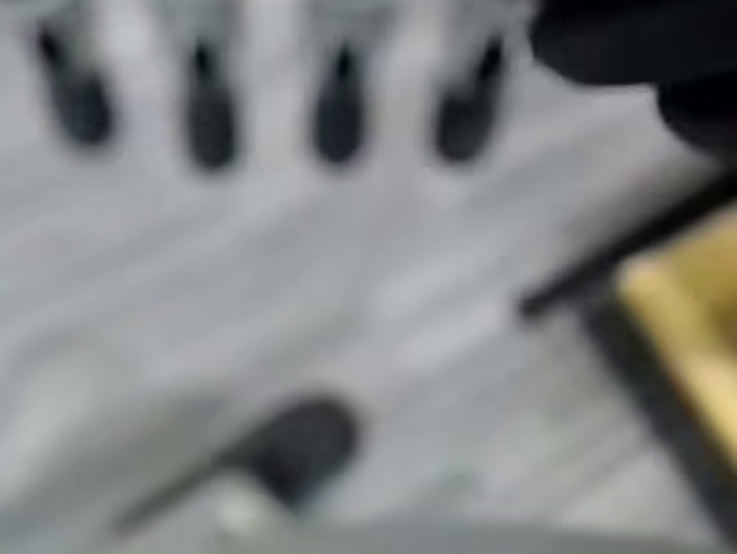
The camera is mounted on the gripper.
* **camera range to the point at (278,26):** 60.7 centimetres
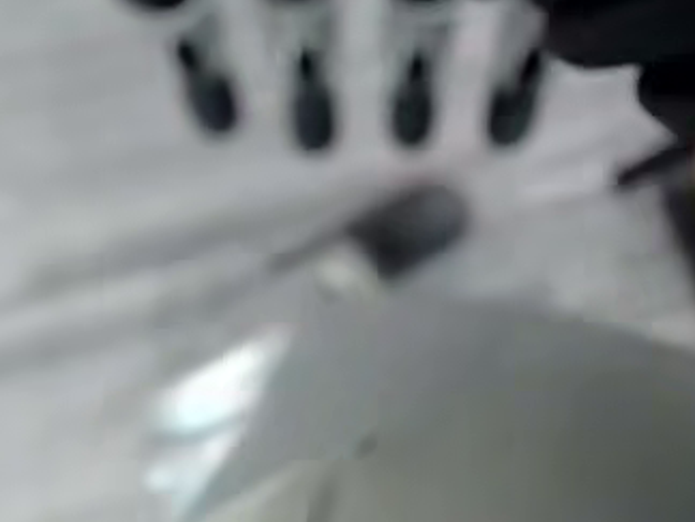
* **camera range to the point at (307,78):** 14.1 centimetres
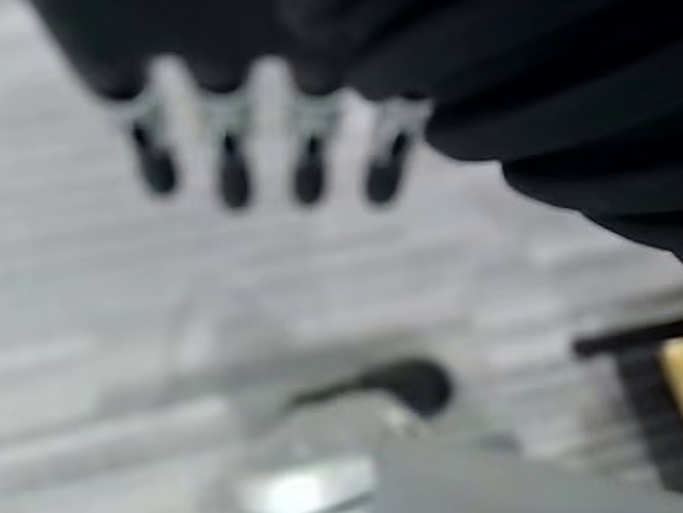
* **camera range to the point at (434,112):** 10.6 centimetres
